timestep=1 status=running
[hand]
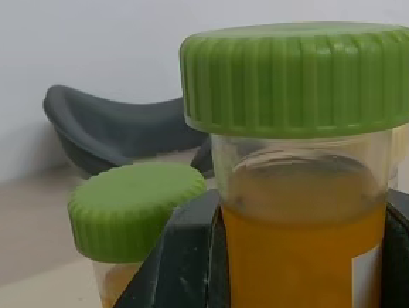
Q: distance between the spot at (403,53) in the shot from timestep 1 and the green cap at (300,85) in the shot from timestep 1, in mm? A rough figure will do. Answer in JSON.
{"value_mm": 15}
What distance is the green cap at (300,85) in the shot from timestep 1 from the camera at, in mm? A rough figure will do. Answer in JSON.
{"value_mm": 66}
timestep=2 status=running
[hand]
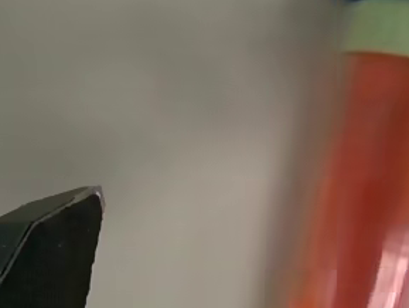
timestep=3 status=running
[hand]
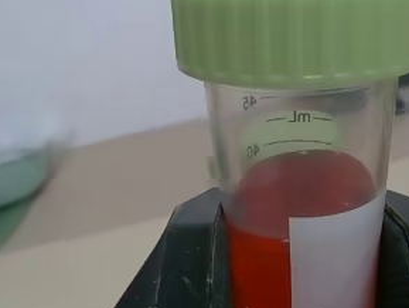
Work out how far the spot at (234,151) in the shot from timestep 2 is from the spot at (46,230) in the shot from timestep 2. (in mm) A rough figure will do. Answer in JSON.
{"value_mm": 77}
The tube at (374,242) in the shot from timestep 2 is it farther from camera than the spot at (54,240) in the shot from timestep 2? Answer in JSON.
{"value": true}
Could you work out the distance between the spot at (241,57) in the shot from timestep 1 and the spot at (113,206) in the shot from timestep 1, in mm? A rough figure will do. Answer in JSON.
{"value_mm": 73}
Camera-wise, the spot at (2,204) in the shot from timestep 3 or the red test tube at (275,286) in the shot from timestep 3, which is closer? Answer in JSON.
{"value": "red test tube at (275,286) in the shot from timestep 3"}
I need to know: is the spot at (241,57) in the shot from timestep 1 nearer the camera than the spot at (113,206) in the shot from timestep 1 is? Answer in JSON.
{"value": true}
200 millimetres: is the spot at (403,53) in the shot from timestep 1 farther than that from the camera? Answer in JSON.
{"value": false}
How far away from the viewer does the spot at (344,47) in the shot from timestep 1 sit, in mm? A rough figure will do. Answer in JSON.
{"value_mm": 65}
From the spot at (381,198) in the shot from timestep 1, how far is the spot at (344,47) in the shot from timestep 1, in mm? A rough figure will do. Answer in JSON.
{"value_mm": 24}
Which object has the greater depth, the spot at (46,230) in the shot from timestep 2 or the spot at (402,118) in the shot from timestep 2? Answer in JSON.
{"value": "spot at (402,118) in the shot from timestep 2"}
